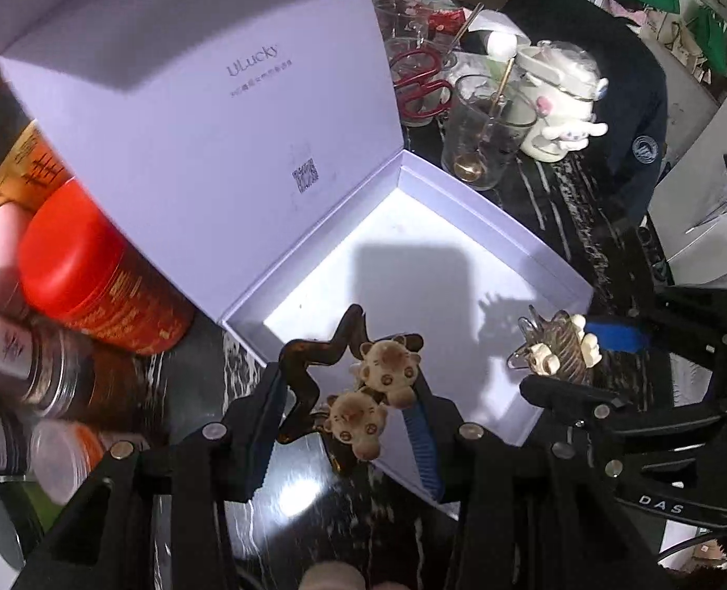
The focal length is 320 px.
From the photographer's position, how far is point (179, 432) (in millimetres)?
236

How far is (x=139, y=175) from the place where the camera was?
12.4cm

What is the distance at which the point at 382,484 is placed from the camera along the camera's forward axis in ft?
0.762

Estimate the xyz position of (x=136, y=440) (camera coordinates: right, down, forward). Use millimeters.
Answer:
(-185, 124, 197)

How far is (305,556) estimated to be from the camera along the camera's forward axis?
204mm

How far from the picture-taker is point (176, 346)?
0.265 meters

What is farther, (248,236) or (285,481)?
(285,481)

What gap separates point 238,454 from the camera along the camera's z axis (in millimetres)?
66

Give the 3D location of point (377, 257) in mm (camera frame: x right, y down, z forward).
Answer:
(13, -35, 300)

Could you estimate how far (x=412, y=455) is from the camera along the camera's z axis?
0.239 meters

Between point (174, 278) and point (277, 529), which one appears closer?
point (174, 278)

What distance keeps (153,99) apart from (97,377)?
20.8cm

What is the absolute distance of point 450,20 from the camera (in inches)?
17.26

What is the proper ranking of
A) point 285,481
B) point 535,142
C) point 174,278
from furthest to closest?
point 535,142
point 285,481
point 174,278

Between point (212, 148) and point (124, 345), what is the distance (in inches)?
7.09

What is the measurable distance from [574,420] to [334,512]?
204 mm

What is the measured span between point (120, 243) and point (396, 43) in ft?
1.203

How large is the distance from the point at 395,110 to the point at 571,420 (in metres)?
0.259

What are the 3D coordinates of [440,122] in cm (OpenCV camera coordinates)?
(10.9, -23.3, 38.5)

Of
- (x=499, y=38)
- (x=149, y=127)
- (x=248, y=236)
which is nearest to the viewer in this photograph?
(x=149, y=127)

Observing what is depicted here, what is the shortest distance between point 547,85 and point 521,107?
0.209ft

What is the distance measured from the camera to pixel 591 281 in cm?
30.7

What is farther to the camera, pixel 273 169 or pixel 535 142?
pixel 535 142
